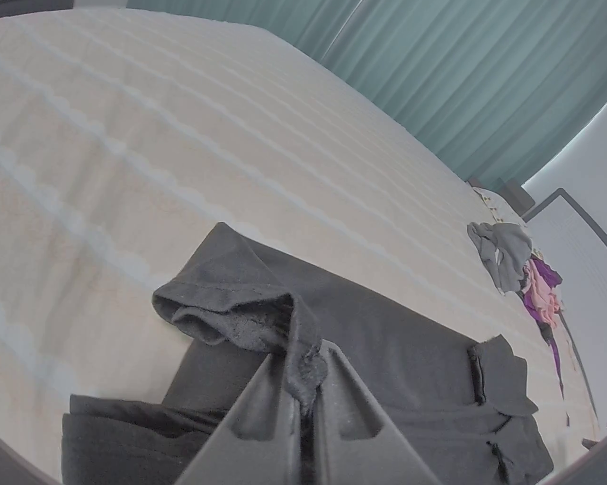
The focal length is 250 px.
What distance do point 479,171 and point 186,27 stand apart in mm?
1911

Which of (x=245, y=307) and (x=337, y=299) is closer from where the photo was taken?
(x=245, y=307)

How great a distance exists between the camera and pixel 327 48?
1.23 meters

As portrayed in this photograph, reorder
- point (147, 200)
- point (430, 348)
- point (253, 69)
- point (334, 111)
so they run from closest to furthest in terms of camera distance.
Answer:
point (147, 200) < point (430, 348) < point (253, 69) < point (334, 111)

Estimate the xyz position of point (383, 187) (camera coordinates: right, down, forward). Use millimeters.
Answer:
(144, -98, 422)

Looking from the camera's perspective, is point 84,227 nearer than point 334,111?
Yes

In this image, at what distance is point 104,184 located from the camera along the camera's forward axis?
0.485 ft

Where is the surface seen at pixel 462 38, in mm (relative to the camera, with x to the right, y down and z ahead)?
(927, -1165, 971)

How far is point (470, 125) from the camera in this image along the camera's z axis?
1306 millimetres

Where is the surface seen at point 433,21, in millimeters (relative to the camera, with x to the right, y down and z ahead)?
(748, -1247, 960)

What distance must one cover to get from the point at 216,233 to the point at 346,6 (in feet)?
5.36

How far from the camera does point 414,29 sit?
102.7 centimetres

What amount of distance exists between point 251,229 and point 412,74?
5.187 feet

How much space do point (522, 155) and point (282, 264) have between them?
6.732 ft

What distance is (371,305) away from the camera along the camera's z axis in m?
0.20

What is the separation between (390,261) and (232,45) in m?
0.65

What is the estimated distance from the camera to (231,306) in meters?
0.11

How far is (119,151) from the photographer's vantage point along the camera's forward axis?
0.552ft

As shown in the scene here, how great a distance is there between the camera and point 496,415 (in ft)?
0.66

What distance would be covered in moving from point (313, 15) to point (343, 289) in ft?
5.46

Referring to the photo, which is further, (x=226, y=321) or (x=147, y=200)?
(x=147, y=200)

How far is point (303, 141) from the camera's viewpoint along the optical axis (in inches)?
14.10

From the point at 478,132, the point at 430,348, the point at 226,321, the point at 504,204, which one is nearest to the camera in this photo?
the point at 226,321
